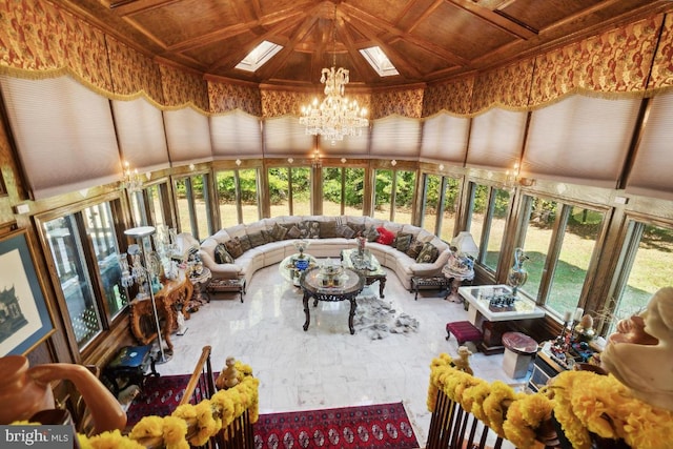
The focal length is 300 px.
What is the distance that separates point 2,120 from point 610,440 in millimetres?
4818

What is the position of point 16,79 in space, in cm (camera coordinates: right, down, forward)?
(-311, -141, 287)

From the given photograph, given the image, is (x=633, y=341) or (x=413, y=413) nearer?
(x=633, y=341)

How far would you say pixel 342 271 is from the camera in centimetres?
582

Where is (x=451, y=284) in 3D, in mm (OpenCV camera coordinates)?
(2580, 1343, 6621)

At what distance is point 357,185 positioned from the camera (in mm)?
9320

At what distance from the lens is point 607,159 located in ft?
12.4

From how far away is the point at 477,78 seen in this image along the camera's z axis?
6.18m

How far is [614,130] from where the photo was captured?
3693mm

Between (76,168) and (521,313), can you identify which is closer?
(76,168)

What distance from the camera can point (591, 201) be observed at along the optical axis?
3996 mm

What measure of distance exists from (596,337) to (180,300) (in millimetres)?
6168

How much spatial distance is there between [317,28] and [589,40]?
4.47m

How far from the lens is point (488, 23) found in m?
4.32

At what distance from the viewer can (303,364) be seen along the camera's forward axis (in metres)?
4.47

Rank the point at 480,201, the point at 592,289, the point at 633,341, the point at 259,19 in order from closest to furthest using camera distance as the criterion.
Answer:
the point at 633,341
the point at 592,289
the point at 259,19
the point at 480,201

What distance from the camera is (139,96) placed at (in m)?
4.95

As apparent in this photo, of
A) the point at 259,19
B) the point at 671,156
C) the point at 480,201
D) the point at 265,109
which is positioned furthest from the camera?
the point at 265,109

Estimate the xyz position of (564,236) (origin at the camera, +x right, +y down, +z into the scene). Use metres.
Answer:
(3.46, 0.18, 4.49)

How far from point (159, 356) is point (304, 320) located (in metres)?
2.38

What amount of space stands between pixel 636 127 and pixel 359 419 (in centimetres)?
479

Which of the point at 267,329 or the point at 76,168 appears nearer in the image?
the point at 76,168

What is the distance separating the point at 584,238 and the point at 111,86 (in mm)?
7351
